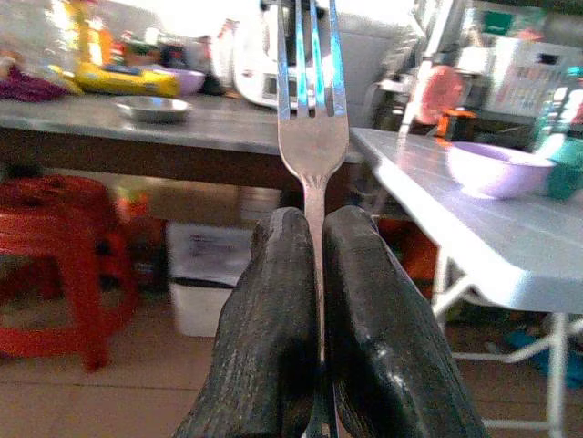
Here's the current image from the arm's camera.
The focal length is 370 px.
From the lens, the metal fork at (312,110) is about 0.13 meters away.
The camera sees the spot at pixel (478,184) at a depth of 0.50 meters.
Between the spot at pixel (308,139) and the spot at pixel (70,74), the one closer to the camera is the spot at pixel (308,139).
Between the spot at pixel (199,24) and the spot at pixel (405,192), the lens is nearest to the spot at pixel (405,192).
